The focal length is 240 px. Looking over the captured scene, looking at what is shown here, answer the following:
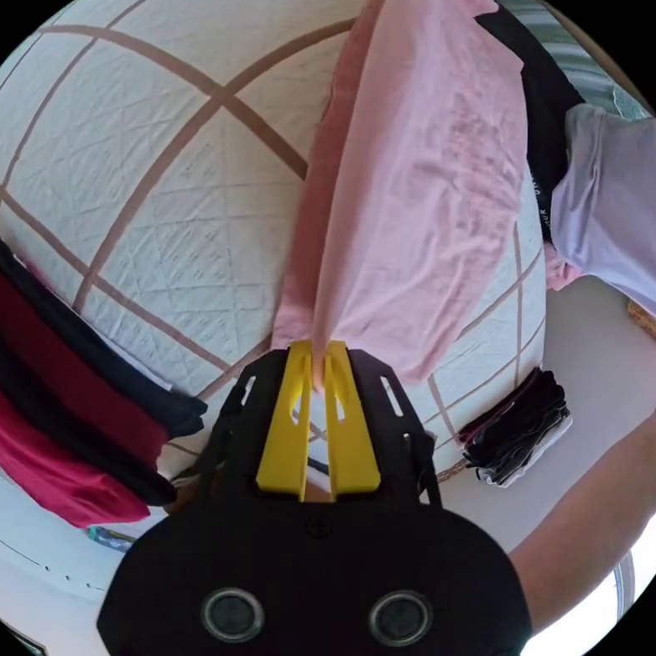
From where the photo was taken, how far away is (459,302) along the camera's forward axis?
0.837 ft

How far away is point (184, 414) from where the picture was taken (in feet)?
0.81

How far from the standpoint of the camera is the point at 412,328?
26.8 cm

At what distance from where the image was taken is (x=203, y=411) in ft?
0.87

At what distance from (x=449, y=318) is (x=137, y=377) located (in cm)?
37.6

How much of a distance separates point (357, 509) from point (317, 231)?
18.2cm

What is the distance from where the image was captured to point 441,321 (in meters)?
0.27

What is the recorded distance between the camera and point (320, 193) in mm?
167

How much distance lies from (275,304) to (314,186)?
0.11m

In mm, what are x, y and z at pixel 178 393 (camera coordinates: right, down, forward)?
(-188, 81, 251)

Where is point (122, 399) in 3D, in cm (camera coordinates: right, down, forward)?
(-22.9, 7.6, 19.1)

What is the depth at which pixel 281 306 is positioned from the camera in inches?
8.36

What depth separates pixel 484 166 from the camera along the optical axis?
0.590 ft

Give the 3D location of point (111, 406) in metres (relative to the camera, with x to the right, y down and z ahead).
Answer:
(-0.228, 0.079, 0.173)

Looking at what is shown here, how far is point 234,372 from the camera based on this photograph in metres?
0.25

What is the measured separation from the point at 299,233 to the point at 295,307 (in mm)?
66
